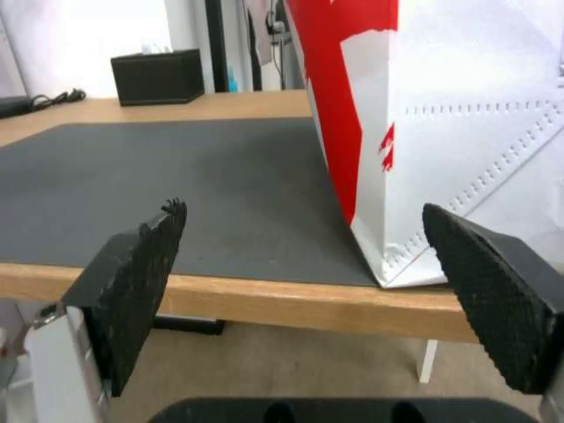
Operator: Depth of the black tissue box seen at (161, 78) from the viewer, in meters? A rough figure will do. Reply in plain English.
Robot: The estimated depth of the black tissue box seen at (161, 78) from the camera is 0.75 meters.
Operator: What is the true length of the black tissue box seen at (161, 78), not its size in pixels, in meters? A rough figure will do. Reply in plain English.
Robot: The span of the black tissue box seen at (161, 78) along its longest direction is 0.23 meters.
